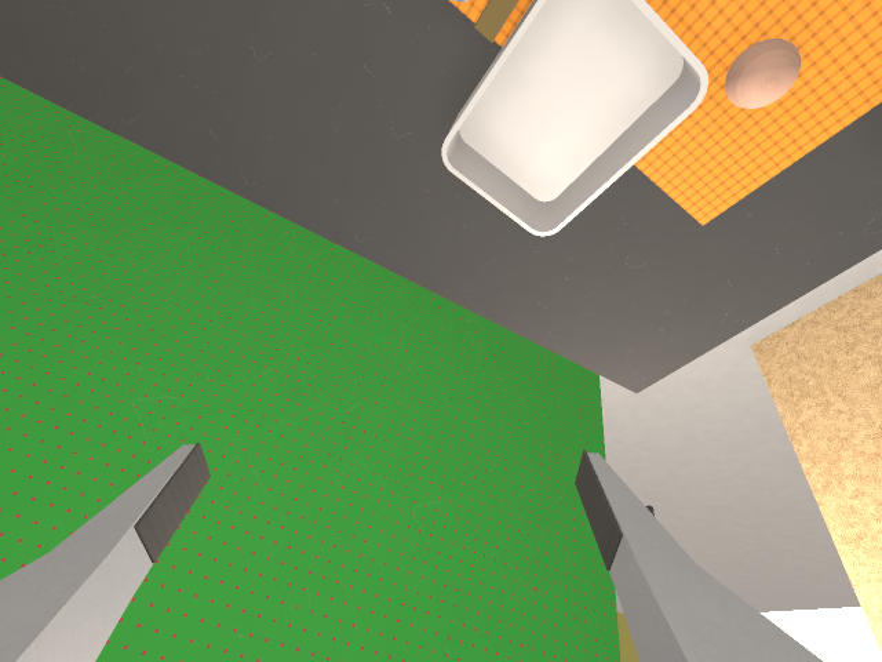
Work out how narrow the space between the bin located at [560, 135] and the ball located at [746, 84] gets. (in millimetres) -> 27
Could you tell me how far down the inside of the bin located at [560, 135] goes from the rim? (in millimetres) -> 67
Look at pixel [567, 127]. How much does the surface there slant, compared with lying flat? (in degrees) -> 0
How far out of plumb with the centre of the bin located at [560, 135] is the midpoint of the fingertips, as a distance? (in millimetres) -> 56
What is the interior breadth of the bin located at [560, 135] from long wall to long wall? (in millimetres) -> 140
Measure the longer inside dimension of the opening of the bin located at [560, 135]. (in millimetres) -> 181
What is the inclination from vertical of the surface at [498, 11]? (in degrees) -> 90
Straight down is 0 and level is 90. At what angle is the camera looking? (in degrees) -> 48
